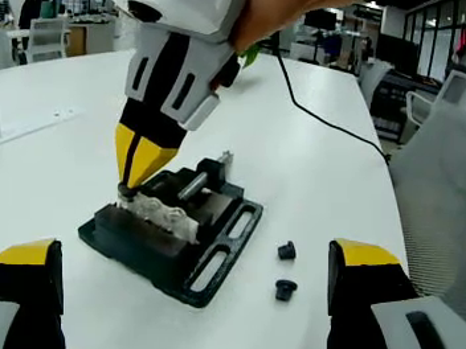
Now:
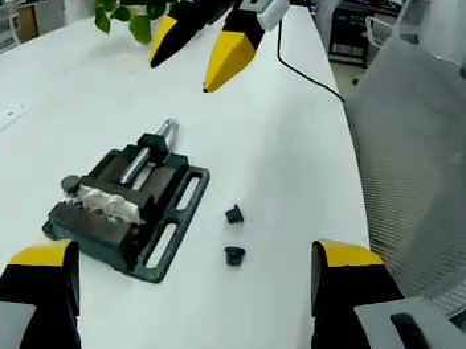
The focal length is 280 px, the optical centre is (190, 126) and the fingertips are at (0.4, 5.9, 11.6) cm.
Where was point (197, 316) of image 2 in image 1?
[242, 347]
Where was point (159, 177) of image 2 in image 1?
[217, 202]
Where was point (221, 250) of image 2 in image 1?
[272, 283]
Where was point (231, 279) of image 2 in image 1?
[279, 313]
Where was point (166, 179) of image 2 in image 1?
[223, 205]
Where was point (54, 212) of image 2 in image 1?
[102, 213]
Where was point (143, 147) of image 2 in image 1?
[202, 171]
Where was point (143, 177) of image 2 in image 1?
[199, 200]
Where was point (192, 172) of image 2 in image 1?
[246, 205]
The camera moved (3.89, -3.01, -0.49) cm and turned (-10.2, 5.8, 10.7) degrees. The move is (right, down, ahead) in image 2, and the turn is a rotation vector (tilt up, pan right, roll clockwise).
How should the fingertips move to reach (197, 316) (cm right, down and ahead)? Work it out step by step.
Match in image 1: (242, 347)
Lens distortion: too large to triangulate
Depth by eye ≈ 18.0 cm
Right of the camera ≈ 0.6 cm
Down from the camera ≈ 14.7 cm
Offset = (right, down, depth) − fingertips = (0.6, 14.7, 18.0) − (0.4, 5.9, 11.6) = (0.2, 8.8, 6.4) cm
Between the fingers? no
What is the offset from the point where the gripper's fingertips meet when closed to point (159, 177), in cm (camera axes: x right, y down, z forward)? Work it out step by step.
Match in image 1: (217, 202)
Lens distortion: small
Corrected for the turn = (217, 202) rotated by (10.2, -5.8, -10.7) degrees = (197, 147)
Parallax in x = 197 − 159 = 38 px
Pixels from centre = 197 − 190 = 7 px
Depth = (focal length × move right − pixels from centre × move ahead) ÷ parallax = (280 × 3.89 − 7 × (-0.49)) ÷ 38 = (1089.2 − (-3.43)) ÷ 38 = 1092.63 ÷ 38 = 28.8 cm
Right of the camera ≈ -3.2 cm
Down from the camera ≈ 5.4 cm
Offset = (right, down, depth) − fingertips = (-3.2, 5.4, 28.8) − (0.4, 5.9, 11.6) = (-3.6, -0.5, 17.2) cm
Between the fingers? no
